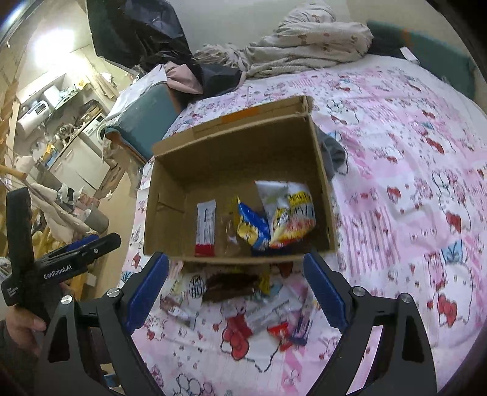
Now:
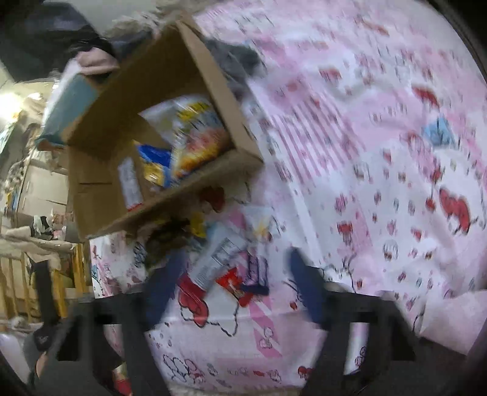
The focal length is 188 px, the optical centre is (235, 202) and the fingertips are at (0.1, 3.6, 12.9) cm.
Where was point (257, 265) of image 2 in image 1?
[307, 325]
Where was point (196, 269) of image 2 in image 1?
[254, 316]
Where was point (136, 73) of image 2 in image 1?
[254, 136]
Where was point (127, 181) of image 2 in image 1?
[205, 221]
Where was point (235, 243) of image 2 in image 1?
[293, 305]
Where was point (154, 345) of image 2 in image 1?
[174, 363]
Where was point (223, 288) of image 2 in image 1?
[271, 335]
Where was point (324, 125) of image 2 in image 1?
[377, 235]
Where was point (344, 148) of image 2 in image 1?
[386, 257]
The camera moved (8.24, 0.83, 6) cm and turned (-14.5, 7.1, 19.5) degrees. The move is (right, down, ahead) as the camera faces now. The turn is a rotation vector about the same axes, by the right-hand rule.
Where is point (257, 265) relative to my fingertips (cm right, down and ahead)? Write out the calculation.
Match in image 1: (307, 325)
Lens distortion: too large to triangulate
Estimated depth ≈ 17.3 cm
Right of the camera ≈ 2.1 cm
Down from the camera ≈ 6.0 cm
Offset = (right, down, depth) − fingertips = (2.1, 6.0, 17.3) − (0.1, 3.6, 12.9) = (2.0, 2.4, 4.4) cm
Is that point where the fingertips would close? no
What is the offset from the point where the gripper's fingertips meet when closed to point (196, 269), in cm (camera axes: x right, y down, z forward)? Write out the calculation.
Match in image 1: (254, 316)
Lens distortion: too large to triangulate
Estimated depth ≈ 20.4 cm
Right of the camera ≈ -4.5 cm
Down from the camera ≈ 7.7 cm
Offset = (right, down, depth) − fingertips = (-4.5, 7.7, 20.4) − (0.1, 3.6, 12.9) = (-4.6, 4.1, 7.5) cm
Is that point where the fingertips would close? no
